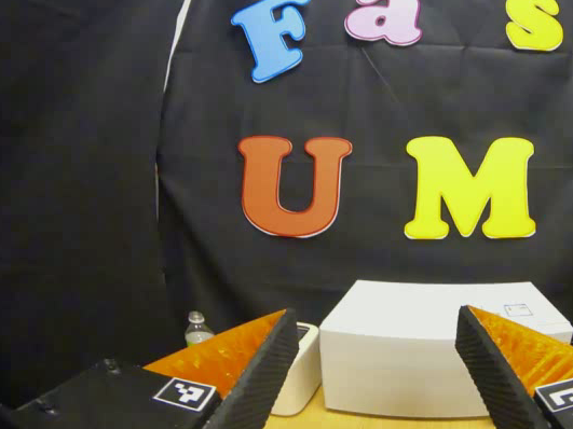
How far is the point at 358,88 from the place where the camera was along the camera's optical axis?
33.67 inches

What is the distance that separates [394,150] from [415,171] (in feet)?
0.281

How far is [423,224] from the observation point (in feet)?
2.678

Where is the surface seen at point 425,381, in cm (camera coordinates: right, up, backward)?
(19.3, -31.4, -46.4)

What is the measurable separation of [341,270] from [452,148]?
1.522 feet

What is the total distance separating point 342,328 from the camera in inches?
20.37

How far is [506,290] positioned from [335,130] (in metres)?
0.622

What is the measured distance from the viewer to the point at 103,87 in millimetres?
807

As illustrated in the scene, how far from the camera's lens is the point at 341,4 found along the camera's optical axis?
84.5 cm

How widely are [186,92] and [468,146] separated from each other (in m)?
0.854

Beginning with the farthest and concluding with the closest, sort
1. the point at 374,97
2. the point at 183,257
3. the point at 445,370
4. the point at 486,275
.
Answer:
the point at 183,257
the point at 374,97
the point at 486,275
the point at 445,370

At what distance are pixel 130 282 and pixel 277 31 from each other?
0.953 metres

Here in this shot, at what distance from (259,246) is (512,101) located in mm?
822

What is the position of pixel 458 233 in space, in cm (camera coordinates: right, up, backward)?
(42.3, -6.5, -78.8)

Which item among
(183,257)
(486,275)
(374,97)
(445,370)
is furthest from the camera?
(183,257)

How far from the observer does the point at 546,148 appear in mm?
686

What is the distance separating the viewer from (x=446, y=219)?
31.39 inches

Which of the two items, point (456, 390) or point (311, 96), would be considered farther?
point (311, 96)

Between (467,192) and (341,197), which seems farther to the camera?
(341,197)

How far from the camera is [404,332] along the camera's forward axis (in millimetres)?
484

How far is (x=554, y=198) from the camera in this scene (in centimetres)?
68.2

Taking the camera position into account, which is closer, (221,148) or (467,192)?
(467,192)

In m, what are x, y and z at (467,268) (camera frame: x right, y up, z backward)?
(0.443, -0.172, -0.777)
